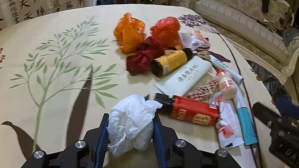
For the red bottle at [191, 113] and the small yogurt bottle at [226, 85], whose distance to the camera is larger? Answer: small yogurt bottle
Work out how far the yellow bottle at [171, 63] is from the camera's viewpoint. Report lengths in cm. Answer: 17.9
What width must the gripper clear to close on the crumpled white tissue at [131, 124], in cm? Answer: 3.4
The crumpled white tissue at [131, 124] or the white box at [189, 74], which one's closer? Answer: crumpled white tissue
